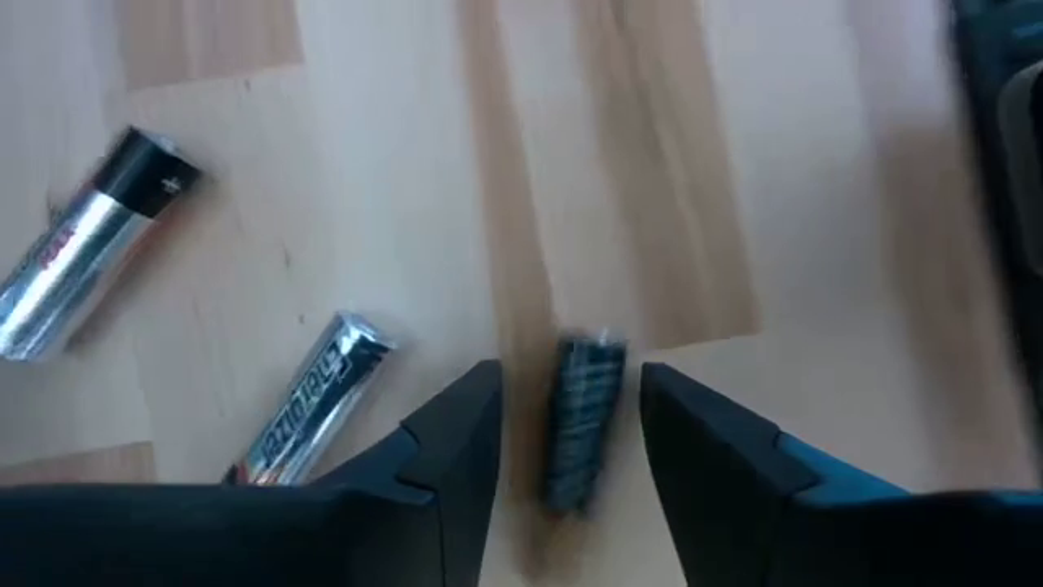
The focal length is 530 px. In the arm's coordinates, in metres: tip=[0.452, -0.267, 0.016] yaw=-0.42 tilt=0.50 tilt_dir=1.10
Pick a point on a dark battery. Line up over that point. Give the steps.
Dark battery: pixel (580, 428)
Going straight down, the gripper lands at: (575, 390)
Error right in the picture ≈ 0.001 m
Error up in the picture ≈ -0.007 m
Picture right, in the arm's axes = (cos(yaw), sin(yaw)) = (cos(-0.42), sin(-0.42)) = (0.913, -0.408)
Picture up, in the arm's axes = (-sin(yaw), cos(yaw)) = (0.408, 0.913)
Move = error right × picture right + error up × picture up = 0.001 × (0.913, -0.408) + (-0.007) × (0.408, 0.913) = (-0.002, -0.007) m
Goal = tip + move = (0.452, -0.267) + (-0.002, -0.007) = (0.450, -0.274) m
Length of the move = √((-0.002)² + (-0.007)²) = 0.007 m
Lined up to begin with (within 0.02 m)? 0.007 < 0.02, so yes
